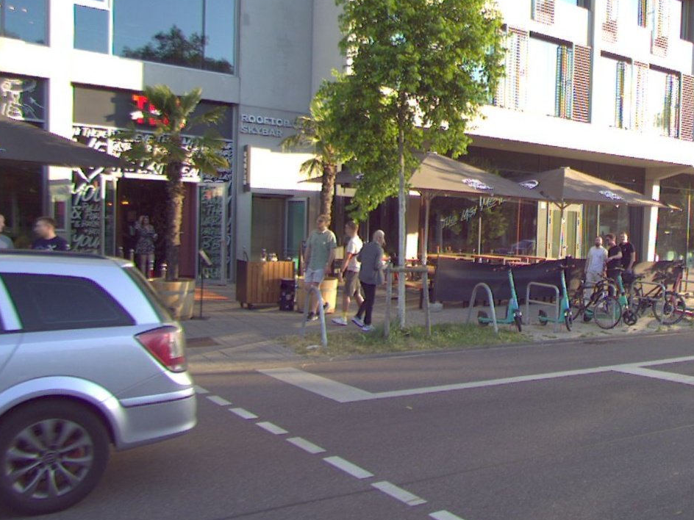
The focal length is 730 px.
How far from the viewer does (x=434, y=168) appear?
16920mm

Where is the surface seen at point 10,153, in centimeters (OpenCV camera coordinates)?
(-504, -156, 1223)

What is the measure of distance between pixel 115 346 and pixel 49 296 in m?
0.45

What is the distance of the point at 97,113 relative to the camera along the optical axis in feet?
59.2

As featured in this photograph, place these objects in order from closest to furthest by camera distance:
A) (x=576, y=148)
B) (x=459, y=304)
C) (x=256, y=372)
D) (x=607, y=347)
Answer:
(x=256, y=372) → (x=607, y=347) → (x=459, y=304) → (x=576, y=148)

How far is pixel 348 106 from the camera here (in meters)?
12.3

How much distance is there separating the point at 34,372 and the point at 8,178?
19.2m

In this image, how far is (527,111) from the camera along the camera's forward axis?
21.3 m

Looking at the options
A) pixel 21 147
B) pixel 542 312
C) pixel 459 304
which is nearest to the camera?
pixel 21 147

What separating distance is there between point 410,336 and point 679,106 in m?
18.7

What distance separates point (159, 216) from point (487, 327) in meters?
16.8

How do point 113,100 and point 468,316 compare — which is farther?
point 113,100

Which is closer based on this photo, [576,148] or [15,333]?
[15,333]

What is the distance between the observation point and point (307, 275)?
13913 millimetres

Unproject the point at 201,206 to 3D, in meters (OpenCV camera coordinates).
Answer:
(-4.09, -1.51, 22.16)

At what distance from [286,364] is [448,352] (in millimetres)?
2454

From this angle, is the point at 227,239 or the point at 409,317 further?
the point at 227,239

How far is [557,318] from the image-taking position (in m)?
13.2

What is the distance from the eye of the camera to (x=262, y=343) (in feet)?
37.1

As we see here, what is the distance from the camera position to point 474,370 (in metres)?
9.24

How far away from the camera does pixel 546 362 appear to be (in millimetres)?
9808

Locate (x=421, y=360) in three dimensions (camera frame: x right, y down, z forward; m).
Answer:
(1.06, 1.36, 10.20)

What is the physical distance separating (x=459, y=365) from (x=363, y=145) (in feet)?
12.9
